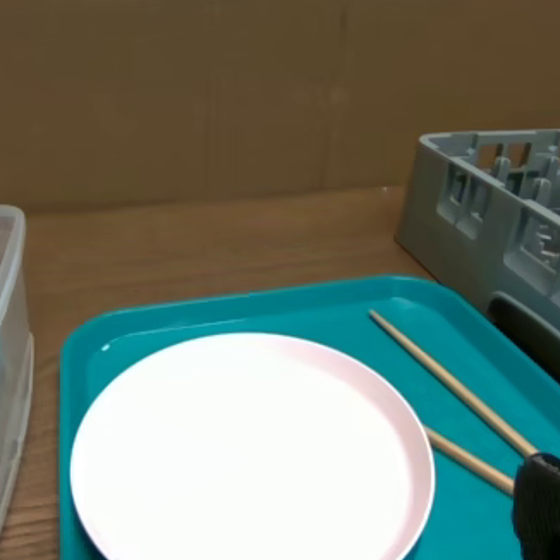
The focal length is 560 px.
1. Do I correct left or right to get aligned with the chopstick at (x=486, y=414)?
right
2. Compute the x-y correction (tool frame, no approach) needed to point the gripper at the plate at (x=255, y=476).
right 0.3 cm / down 15.2 cm
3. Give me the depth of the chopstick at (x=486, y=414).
34.2 cm
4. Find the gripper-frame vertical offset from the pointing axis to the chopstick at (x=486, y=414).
down 15.4 cm
